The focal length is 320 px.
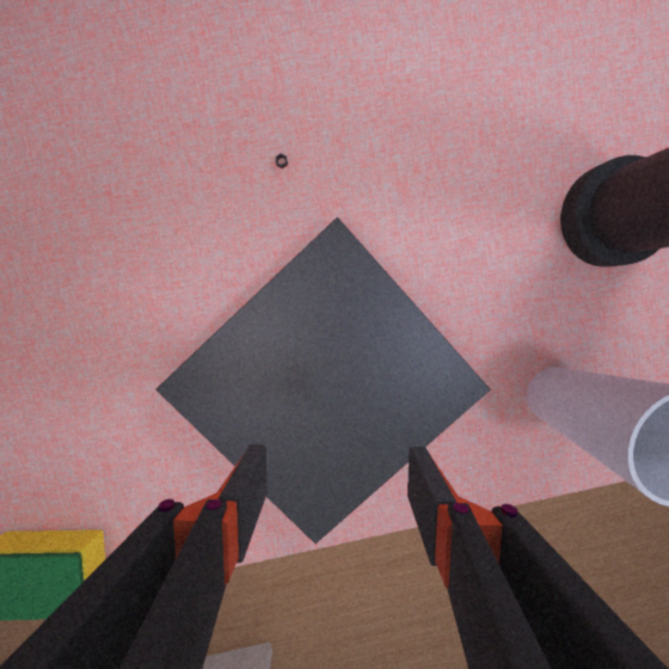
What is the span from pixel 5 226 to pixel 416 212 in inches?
13.84

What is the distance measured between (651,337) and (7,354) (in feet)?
1.93

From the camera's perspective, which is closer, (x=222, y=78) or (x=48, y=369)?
(x=222, y=78)

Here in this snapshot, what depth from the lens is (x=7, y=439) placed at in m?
0.29

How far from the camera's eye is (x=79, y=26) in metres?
0.26

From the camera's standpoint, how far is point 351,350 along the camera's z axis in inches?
10.20

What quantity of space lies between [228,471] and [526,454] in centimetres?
28.5

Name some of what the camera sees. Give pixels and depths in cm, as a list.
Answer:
- box (325, 381): 26.1 cm
- nut (281, 165): 26.6 cm
- sponge (44, 569): 26.8 cm
- cup (611, 422): 20.3 cm

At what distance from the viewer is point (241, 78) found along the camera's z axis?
26.3 centimetres

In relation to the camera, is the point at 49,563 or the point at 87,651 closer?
the point at 87,651

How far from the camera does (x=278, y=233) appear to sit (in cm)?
27.7

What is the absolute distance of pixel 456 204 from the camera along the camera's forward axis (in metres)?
0.28

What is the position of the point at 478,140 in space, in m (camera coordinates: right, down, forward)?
(0.124, -0.168, 0.274)

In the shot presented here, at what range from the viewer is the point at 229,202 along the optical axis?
273 millimetres

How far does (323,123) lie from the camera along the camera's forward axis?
26.9cm

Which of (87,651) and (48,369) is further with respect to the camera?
(48,369)

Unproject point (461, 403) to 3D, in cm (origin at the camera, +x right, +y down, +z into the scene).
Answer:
(10.7, 5.8, 26.7)

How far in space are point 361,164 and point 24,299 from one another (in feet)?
1.03
